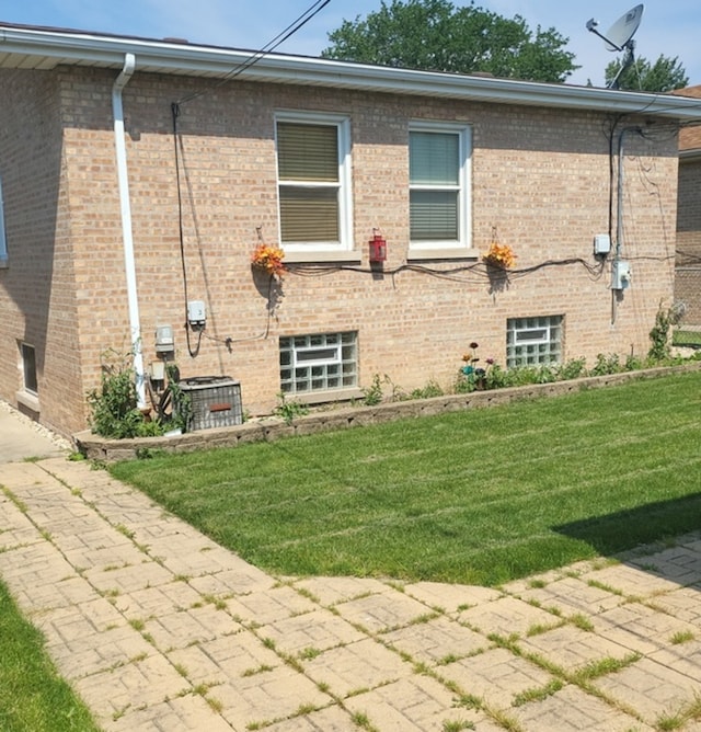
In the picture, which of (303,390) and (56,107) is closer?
(56,107)

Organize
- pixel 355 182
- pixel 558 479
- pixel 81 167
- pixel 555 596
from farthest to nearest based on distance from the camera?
pixel 355 182
pixel 81 167
pixel 558 479
pixel 555 596

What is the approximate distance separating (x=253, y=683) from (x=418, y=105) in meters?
8.13

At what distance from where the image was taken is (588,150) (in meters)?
11.6

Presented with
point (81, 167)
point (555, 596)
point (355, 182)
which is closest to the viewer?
point (555, 596)

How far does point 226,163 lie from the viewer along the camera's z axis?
8867 millimetres

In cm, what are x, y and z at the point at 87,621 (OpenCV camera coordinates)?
(-146, 142, 434)

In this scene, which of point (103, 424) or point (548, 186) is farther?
point (548, 186)

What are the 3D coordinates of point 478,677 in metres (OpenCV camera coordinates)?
(0.59, 1.43, 3.59)

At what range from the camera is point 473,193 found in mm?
10578

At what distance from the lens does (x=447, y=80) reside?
9.73 m

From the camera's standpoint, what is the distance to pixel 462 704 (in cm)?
338

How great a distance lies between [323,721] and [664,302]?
11.2 meters

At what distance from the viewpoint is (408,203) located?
33.2ft

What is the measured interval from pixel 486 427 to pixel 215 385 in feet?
10.1

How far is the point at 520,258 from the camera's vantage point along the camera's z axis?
11.1 meters

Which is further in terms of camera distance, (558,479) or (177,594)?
(558,479)

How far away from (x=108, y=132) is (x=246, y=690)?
636 centimetres

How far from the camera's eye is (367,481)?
6863 mm

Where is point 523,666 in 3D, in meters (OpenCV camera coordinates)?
(0.81, 1.41, 3.67)

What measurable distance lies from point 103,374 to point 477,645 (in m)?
5.65

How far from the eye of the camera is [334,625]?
13.7 feet

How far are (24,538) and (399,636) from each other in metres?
3.14
